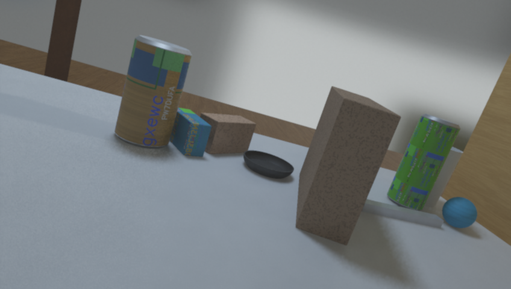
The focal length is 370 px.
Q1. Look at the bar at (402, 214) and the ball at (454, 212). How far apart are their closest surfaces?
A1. 18 millimeters.

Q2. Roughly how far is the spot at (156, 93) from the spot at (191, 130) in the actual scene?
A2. 62 millimeters.

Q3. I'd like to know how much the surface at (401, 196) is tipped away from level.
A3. 90°.

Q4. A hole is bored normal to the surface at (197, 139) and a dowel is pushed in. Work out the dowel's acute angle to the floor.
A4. 0°.

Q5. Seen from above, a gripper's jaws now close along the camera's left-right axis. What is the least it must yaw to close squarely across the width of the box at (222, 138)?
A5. 36°.

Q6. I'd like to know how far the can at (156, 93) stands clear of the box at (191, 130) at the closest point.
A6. 6 millimeters.

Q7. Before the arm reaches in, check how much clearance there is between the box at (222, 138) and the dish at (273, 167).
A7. 21 millimeters.

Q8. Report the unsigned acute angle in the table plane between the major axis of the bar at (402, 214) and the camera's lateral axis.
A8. 11°.

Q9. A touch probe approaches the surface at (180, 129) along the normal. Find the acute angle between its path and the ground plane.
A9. 0°.

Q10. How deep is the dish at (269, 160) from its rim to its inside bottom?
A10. 10 millimeters.

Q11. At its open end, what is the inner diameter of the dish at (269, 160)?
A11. 68 millimeters.

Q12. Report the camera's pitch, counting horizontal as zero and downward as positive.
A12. 14°.

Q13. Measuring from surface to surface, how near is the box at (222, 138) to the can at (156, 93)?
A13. 39 millimeters.

